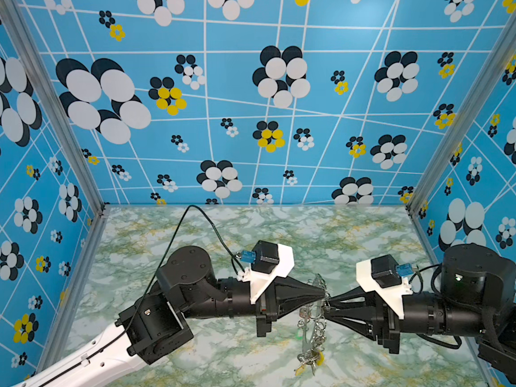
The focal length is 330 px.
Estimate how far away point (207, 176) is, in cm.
116.4
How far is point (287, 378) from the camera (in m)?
0.841
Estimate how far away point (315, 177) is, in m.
1.172
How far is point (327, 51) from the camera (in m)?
0.855
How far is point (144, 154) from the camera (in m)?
1.089
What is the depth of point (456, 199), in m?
1.030
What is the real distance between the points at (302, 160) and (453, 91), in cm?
45.3
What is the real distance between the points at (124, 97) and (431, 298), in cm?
90.8
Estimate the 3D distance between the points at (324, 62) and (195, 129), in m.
0.413
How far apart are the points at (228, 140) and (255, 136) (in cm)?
8.7
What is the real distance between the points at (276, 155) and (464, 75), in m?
0.549
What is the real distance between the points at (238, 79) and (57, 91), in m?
0.505
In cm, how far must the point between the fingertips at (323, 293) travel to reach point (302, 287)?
3.6
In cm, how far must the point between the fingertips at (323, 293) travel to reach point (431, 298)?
14.1
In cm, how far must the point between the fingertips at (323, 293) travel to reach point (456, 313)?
16.8
